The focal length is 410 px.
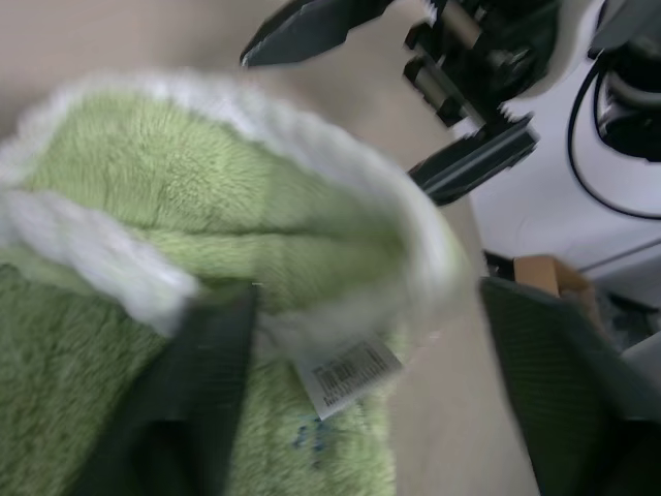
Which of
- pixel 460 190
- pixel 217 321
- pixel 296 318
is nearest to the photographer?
pixel 217 321

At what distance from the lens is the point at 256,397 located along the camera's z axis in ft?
0.323

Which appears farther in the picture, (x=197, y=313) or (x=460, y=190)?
(x=460, y=190)

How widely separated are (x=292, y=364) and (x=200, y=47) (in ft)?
0.493

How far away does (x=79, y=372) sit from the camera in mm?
88

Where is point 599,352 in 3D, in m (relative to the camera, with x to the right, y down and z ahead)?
(0.045, 0.017, 0.067)

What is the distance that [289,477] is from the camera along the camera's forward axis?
9.3 cm

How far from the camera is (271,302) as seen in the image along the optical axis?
0.108 meters

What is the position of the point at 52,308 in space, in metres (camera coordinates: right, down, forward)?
(-0.063, 0.013, 0.090)

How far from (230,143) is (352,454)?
0.285 feet

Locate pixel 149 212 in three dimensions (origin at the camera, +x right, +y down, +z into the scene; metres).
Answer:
(-0.047, -0.010, 0.104)

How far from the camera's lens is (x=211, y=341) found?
7.3 centimetres

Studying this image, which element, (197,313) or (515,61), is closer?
(197,313)

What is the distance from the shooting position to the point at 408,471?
0.512 feet

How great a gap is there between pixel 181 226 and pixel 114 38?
103 mm

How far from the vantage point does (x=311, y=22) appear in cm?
15.0

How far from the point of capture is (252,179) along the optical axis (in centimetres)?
11.5

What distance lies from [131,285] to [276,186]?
0.161 ft

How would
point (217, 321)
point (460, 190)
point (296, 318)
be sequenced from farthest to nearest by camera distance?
point (460, 190) → point (296, 318) → point (217, 321)

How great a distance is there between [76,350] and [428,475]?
0.136 metres

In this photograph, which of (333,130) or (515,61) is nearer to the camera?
(333,130)

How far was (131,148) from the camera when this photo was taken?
0.104 m

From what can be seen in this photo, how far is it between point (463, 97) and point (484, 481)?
0.542 ft
